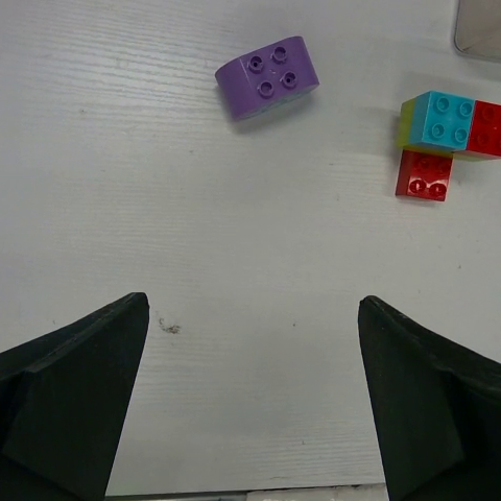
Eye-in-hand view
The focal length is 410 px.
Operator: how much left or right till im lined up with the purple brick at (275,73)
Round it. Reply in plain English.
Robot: Probably 1 cm to the right.
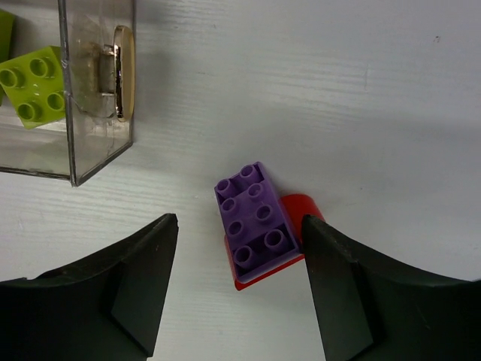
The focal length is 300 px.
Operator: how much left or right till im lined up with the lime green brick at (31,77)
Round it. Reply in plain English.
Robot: Probably 10 cm to the left.
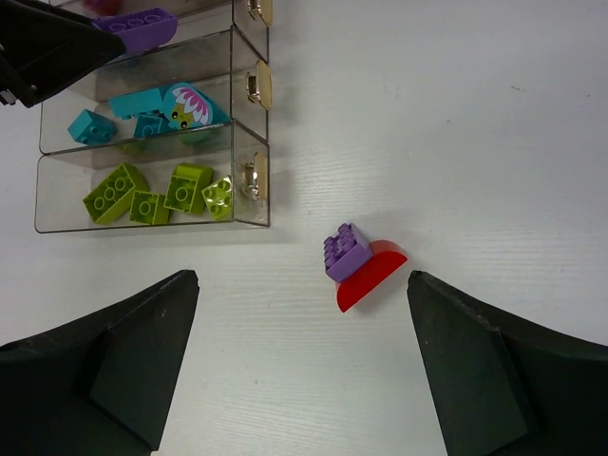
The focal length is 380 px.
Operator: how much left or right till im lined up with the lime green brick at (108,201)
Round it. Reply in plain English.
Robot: Probably 20 cm to the left.
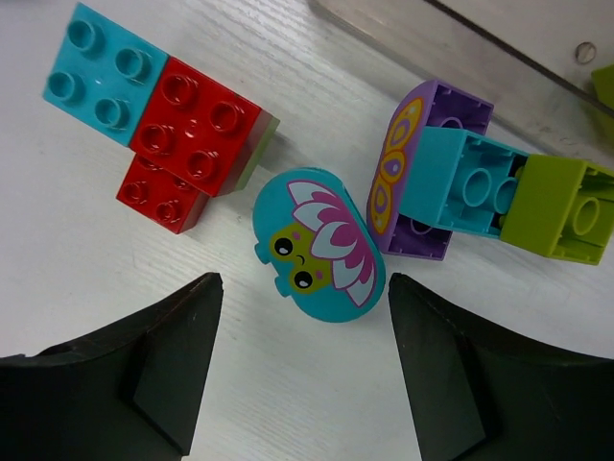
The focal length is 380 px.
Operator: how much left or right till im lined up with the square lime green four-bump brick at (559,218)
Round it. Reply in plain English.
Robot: Probably 8 cm to the right.
